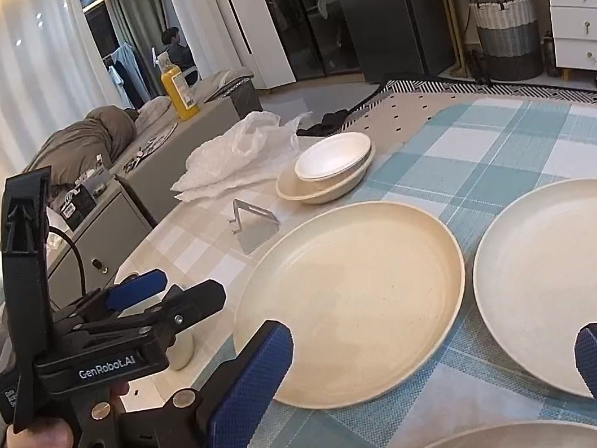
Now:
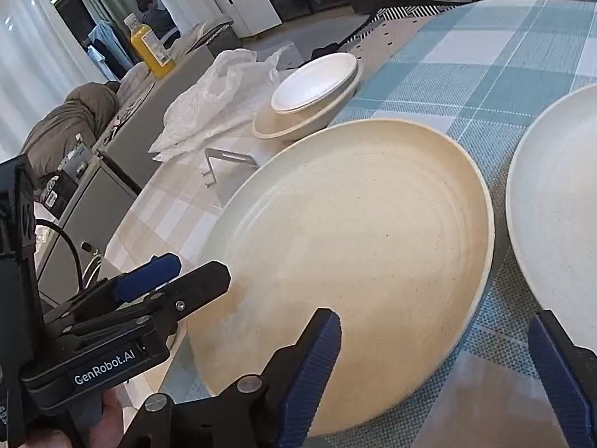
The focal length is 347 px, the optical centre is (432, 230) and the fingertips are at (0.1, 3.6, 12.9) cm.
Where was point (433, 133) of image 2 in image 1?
[428, 217]
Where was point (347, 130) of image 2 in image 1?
[362, 208]
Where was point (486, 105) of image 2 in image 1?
[471, 196]
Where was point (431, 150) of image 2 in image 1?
[426, 229]
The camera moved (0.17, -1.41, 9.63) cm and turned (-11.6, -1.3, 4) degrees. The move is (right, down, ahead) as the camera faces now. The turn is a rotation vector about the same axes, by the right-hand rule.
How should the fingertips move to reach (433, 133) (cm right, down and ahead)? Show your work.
In image 1: (428, 217)
Lens distortion: too large to triangulate
Estimated depth ≈ 22.2 cm
Right of the camera ≈ 0.1 cm
Down from the camera ≈ -6.4 cm
From the fingertips = (right, down, depth) - fingertips = (0.1, -6.4, 22.2) - (0.1, 3.6, 12.9) = (0.0, -10.0, 9.3) cm
Between the fingers? no
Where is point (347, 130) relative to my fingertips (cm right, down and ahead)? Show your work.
In image 1: (362, 208)
Lens distortion: too large to triangulate
Estimated depth ≈ 25.0 cm
Right of the camera ≈ -6.5 cm
Down from the camera ≈ -7.6 cm
From the fingertips = (right, down, depth) - fingertips = (-6.5, -7.6, 25.0) - (0.1, 3.6, 12.9) = (-6.6, -11.2, 12.1) cm
Between the fingers? no
